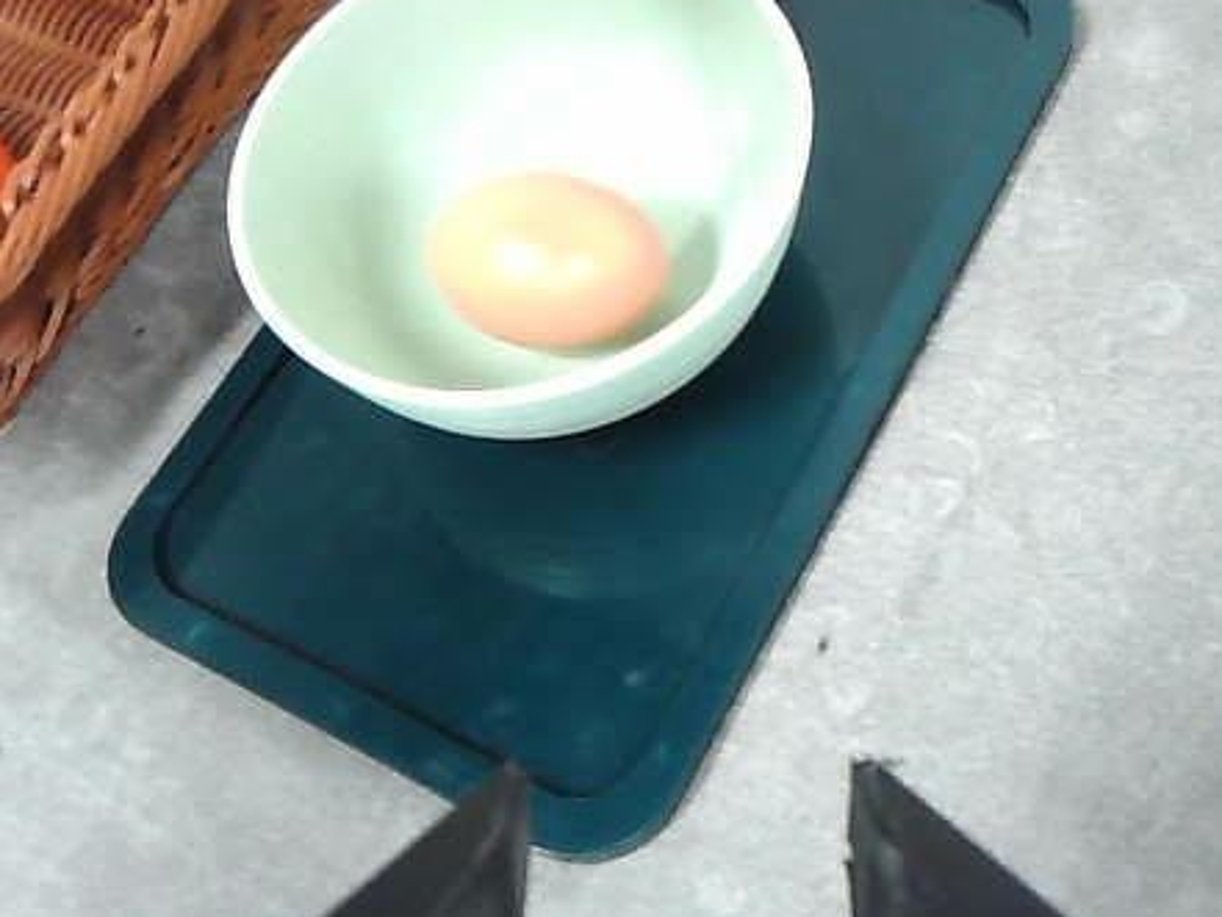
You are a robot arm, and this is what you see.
<question>Which one is physically more compact, the green bowl at pixel (599, 51) or the egg?</question>
<answer>the egg</answer>
<question>If the robot picked up the egg, which way would it have to carry it in the image to reach the tray at pixel (466, 605), down or up?</question>
<answer>down</answer>
<question>If the egg at pixel (544, 259) had to go to where the green bowl at pixel (599, 51) is, what would the move be in the camera's left/right, up/down and forward/back directions? In meters, please.</question>
<answer>right by 0.011m, up by 0.059m and forward by 0.030m</answer>
